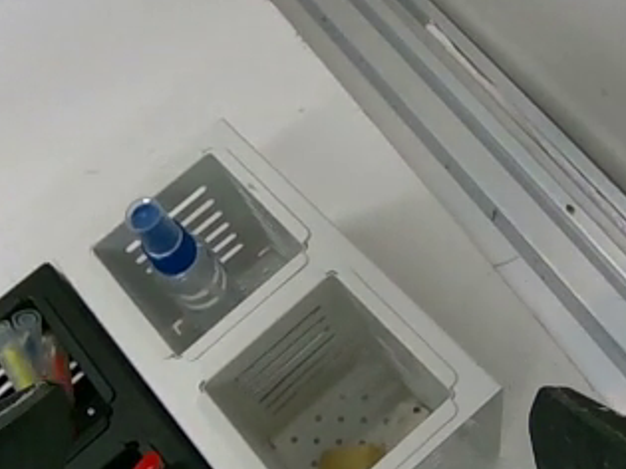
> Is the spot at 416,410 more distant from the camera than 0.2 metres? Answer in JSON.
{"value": true}
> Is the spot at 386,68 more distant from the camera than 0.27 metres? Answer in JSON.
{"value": true}
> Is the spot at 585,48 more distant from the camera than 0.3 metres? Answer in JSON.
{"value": true}
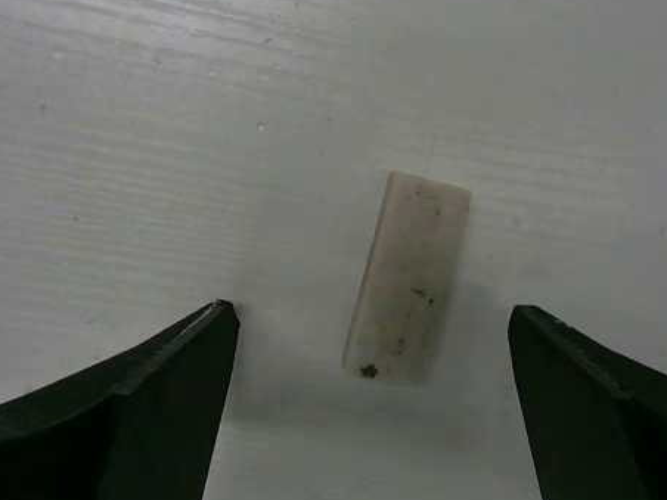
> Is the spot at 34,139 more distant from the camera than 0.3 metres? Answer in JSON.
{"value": false}
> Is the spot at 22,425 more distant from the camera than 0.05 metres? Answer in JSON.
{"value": true}
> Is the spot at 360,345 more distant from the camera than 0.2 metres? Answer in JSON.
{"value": false}
